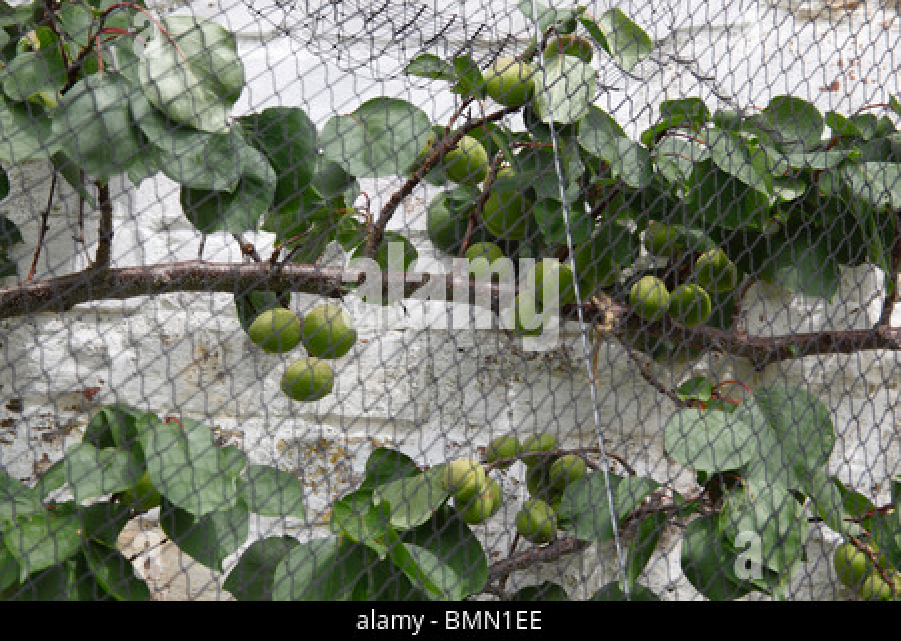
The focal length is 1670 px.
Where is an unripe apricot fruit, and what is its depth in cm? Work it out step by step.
Location: (275, 329)
Edge pixels: (249, 333), (299, 327)
Span in pixels = √((299 - 249)² + (333 - 327)²) = 50 px
True span ≈ 3.2 cm
Distance = focal length · true span / span in pixels = 1670 · 3.2 / 50 = 106.9 cm
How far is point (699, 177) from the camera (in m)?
1.120
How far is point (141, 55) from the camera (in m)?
0.962
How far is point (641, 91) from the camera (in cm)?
125.8
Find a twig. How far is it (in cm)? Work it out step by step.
Location: (421, 175)
Edge pixels: (365, 255), (509, 107)
Span in pixels = √((509 - 365)² + (255 - 107)²) = 206 px
True span ≈ 13.7 cm
Distance = focal length · true span / span in pixels = 1670 · 13.7 / 206 = 111.1 cm
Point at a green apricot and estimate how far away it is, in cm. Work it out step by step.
Location: (451, 221)
Edge pixels: (445, 253), (457, 189)
Span in pixels = √((457 - 445)² + (253 - 189)²) = 65 px
True span ≈ 4.6 cm
Distance = focal length · true span / span in pixels = 1670 · 4.6 / 65 = 118.2 cm
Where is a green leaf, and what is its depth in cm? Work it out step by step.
Location: (193, 73)
Edge pixels: (171, 17), (219, 131)
Span in pixels = √((219 - 171)² + (131 - 17)²) = 124 px
True span ≈ 7.2 cm
Distance = focal length · true span / span in pixels = 1670 · 7.2 / 124 = 97.0 cm
